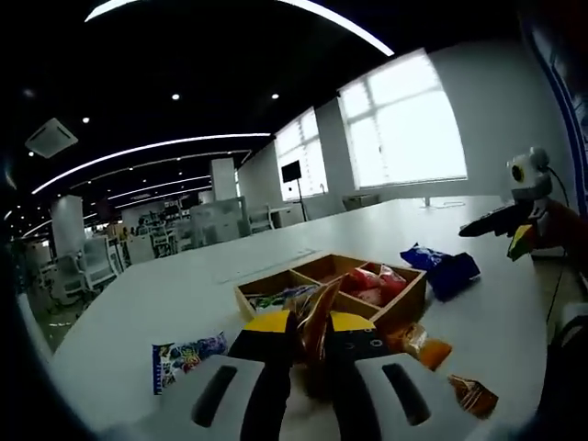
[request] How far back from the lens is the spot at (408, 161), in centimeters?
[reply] 219 cm
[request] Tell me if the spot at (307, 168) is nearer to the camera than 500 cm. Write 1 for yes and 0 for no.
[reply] 1
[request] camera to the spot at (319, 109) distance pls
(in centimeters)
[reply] 317 cm
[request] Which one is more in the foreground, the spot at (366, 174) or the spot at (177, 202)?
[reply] the spot at (366, 174)
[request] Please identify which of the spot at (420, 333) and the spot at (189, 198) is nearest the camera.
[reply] the spot at (420, 333)
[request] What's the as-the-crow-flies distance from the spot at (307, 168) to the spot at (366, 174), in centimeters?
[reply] 144 cm
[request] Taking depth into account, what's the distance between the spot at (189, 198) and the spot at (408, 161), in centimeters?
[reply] 565 cm
